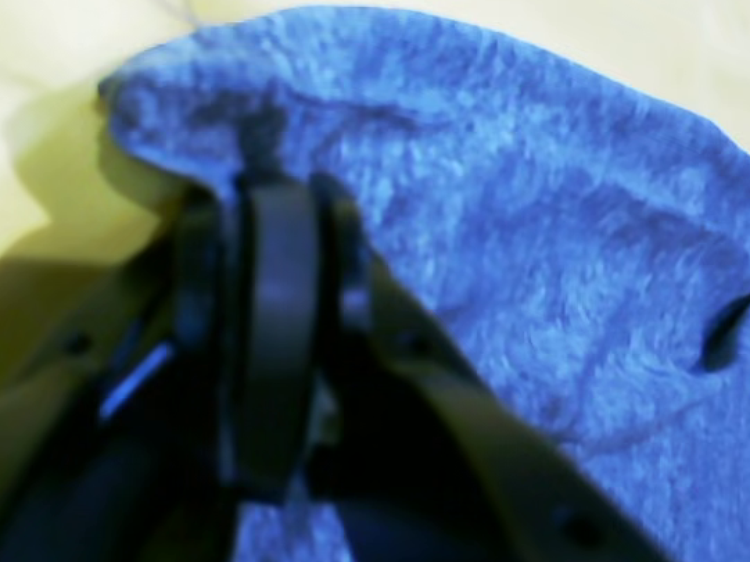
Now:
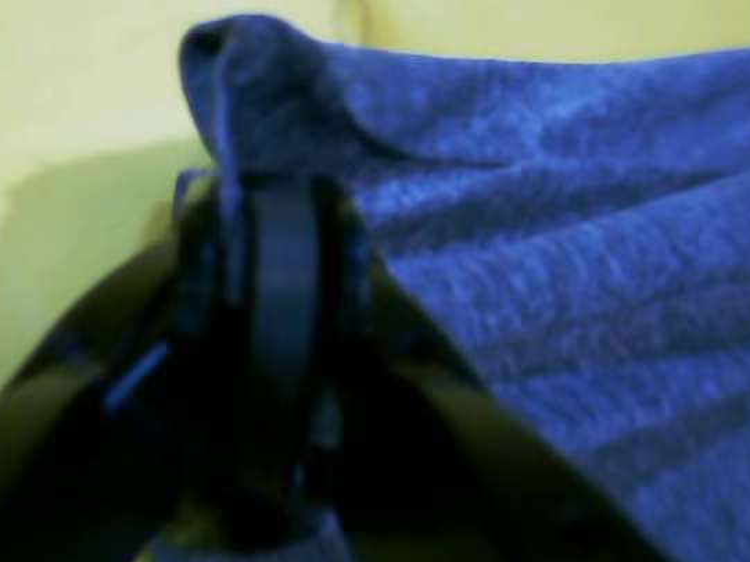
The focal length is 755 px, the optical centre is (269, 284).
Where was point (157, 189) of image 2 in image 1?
out of view
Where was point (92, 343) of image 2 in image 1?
on the gripper
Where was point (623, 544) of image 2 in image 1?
on the gripper
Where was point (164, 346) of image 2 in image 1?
on the gripper
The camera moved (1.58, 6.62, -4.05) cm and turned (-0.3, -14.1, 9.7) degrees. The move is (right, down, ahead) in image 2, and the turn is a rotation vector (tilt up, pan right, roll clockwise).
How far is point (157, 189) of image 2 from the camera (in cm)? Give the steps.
Match in image 1: out of view, so can't triangulate
Estimated depth ≈ 15.1 cm
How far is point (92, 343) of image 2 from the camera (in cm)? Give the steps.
Match in image 1: it moves with the camera, so can't triangulate
Estimated depth ≈ 8.8 cm
